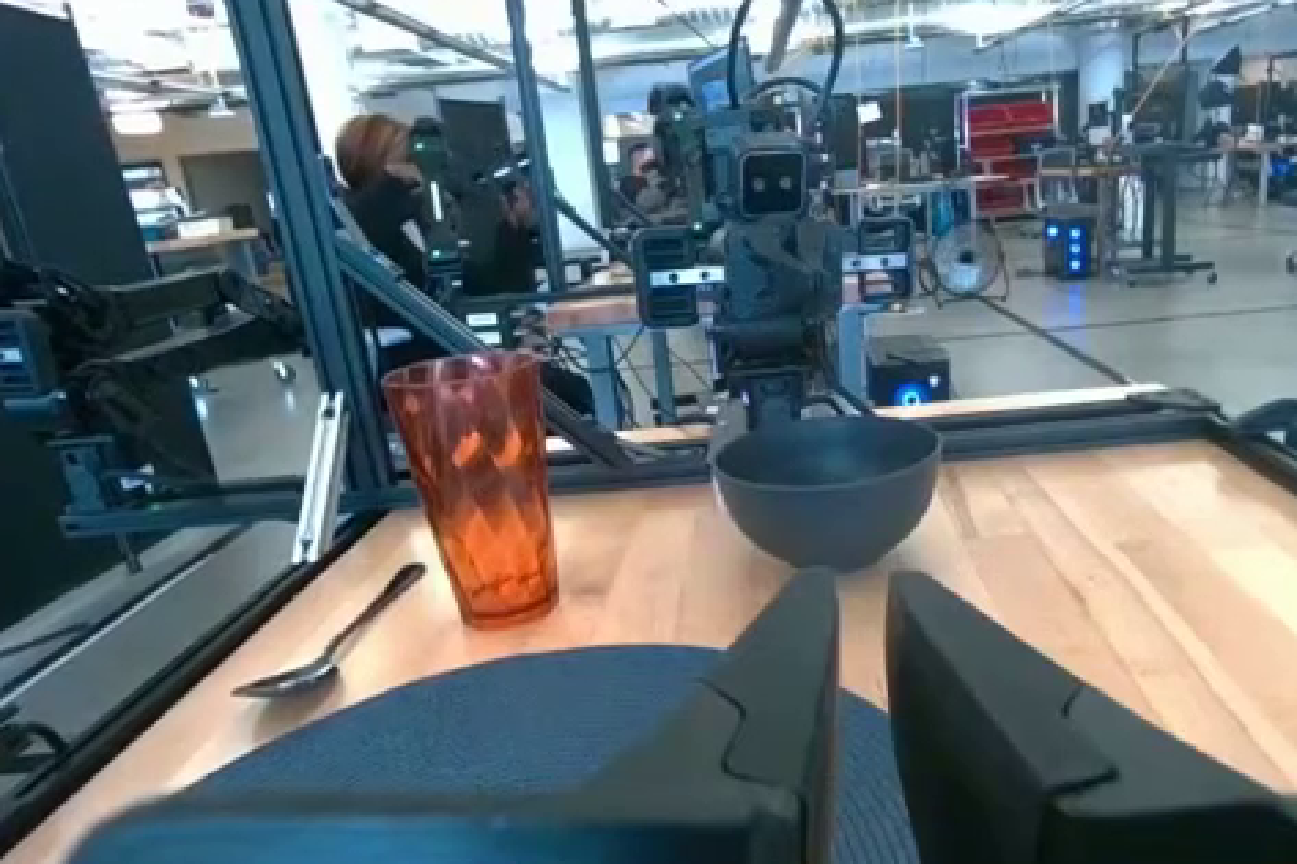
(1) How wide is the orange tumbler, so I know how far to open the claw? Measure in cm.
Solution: I'd say 7.4 centimetres.
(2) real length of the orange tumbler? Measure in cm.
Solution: It measures roughly 17.1 centimetres.
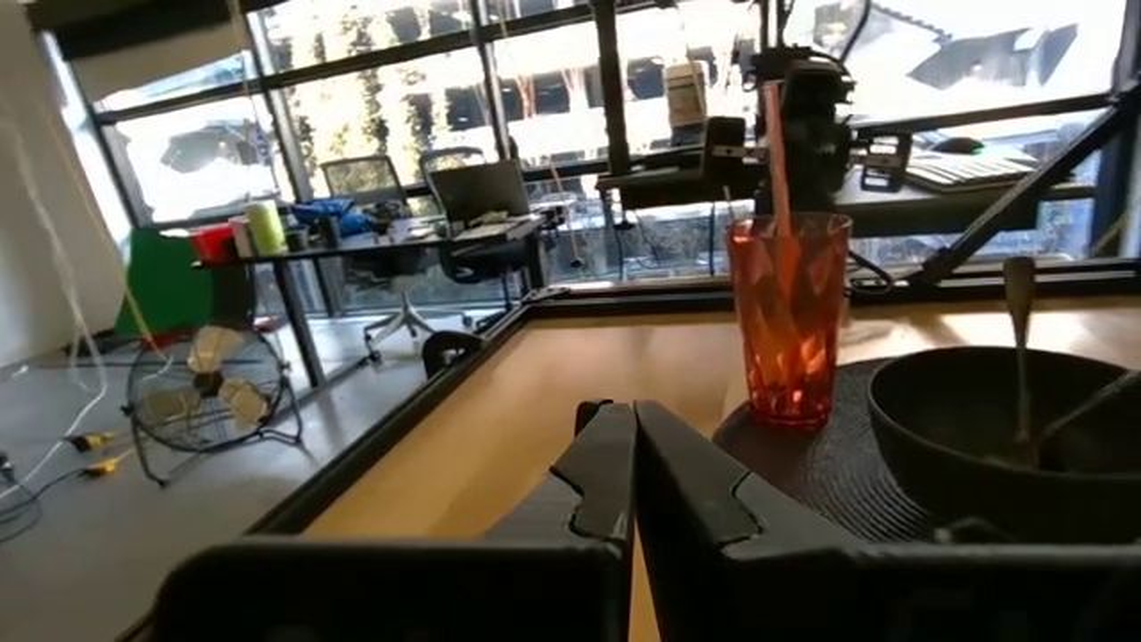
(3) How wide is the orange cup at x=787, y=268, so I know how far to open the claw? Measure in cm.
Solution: I'd say 7.3 centimetres.
